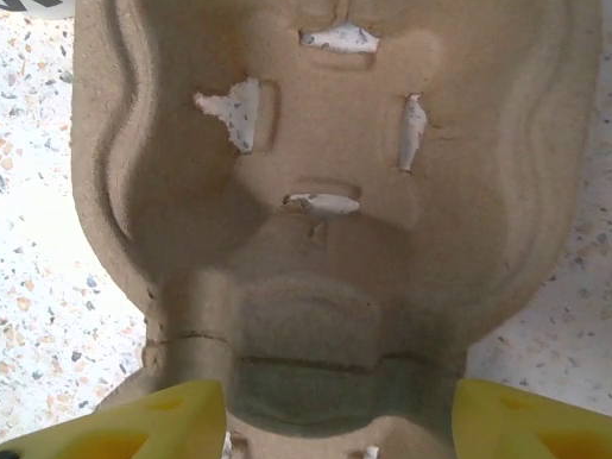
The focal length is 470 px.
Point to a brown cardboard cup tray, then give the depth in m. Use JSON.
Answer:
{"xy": [341, 153], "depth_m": 0.134}

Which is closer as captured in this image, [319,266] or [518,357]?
[319,266]

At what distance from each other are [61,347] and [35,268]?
2.6cm

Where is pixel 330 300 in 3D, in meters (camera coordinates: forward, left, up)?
(0.100, -0.005, -0.015)

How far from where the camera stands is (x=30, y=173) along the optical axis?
0.464 ft

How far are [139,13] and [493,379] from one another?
0.137 meters

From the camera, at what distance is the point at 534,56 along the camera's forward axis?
90mm

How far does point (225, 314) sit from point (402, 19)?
8.8 cm

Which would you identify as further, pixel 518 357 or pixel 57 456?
pixel 518 357

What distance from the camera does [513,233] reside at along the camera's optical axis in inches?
3.71

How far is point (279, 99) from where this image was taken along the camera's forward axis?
0.435 ft

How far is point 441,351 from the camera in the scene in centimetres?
10.0

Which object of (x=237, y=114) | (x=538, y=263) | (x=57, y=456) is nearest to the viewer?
(x=57, y=456)

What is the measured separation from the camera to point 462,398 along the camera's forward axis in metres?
0.085

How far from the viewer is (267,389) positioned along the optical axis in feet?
0.329

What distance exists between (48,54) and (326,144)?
0.084 meters

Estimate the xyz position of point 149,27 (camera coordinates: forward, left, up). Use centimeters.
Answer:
(9.6, 3.2, 4.1)

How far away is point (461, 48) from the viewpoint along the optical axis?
0.114 meters
